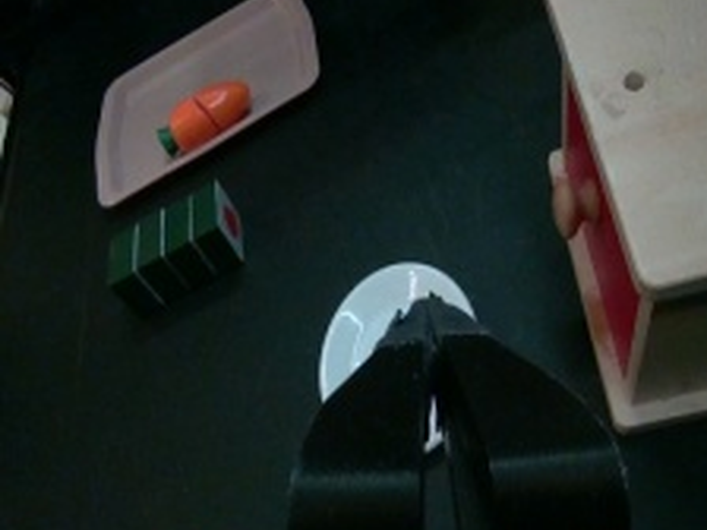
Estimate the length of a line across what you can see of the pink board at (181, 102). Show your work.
Physical span ≈ 23.2 cm
Edge pixels: (94, 155), (311, 25)
Span in the image = √((311 - 94)² + (155 - 25)²) = 253 px
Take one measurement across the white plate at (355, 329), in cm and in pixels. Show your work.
Physical span ≈ 8.7 cm
Edge pixels: (324, 351), (449, 277)
Span in the image = √((449 - 324)² + (351 - 277)²) = 145 px
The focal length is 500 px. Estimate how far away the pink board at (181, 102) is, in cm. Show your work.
Distance from the camera = focal length · physical span / span in the image = 500 · 23.2 / 253 = 45.8 cm
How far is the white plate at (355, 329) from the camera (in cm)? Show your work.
Distance from the camera = focal length · physical span / span in the image = 500 · 8.7 / 145 = 30.0 cm
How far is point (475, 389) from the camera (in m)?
0.094
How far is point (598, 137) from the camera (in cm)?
21.9
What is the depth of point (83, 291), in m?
0.415
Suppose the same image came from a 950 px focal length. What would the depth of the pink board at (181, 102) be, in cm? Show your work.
Distance from the camera = focal length · physical span / span in the image = 950 · 23.2 / 253 = 87.1 cm
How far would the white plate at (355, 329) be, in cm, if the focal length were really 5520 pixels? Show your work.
Distance from the camera = focal length · physical span / span in the image = 5520 · 8.7 / 145 = 331.2 cm
